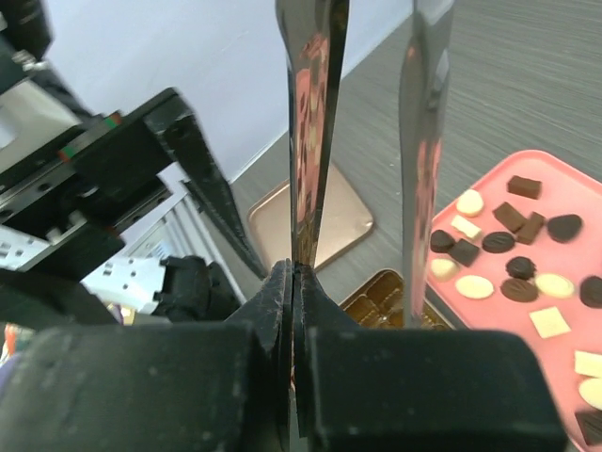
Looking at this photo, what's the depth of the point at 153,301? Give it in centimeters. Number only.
45.8
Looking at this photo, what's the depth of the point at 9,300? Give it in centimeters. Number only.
17.5
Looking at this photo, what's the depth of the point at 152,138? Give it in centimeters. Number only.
19.1
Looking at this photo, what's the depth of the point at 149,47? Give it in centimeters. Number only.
59.2
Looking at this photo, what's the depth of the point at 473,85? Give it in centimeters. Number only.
57.1
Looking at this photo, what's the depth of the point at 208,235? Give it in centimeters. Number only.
70.7
